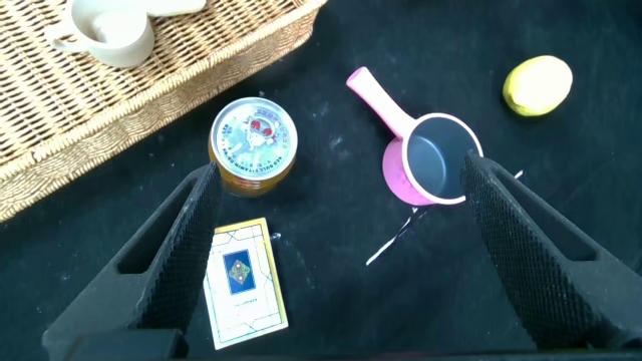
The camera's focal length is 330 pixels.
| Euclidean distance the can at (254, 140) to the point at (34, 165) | 142 mm. |
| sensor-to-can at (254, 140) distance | 226 mm. |
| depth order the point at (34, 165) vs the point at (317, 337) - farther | The point at (317, 337). |
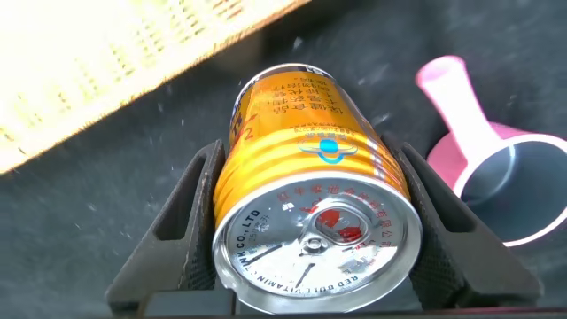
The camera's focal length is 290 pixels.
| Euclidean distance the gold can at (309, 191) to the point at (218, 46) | 107 mm. |
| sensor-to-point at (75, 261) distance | 280 mm. |
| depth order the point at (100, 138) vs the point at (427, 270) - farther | The point at (100, 138). |
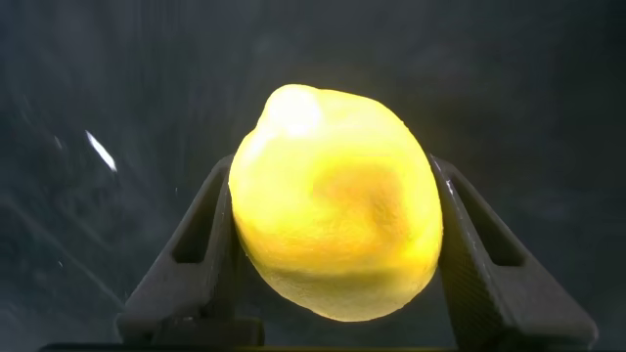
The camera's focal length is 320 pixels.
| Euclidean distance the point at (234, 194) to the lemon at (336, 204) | 34 mm. |
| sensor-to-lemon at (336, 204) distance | 84 mm. |
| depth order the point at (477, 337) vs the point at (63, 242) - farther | The point at (63, 242). |
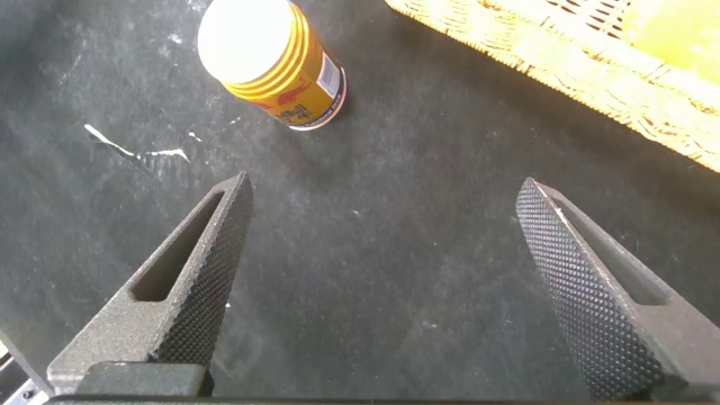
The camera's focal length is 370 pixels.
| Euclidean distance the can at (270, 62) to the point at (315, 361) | 208 mm. |
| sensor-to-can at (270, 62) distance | 198 mm. |
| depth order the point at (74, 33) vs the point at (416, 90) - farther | The point at (74, 33). |
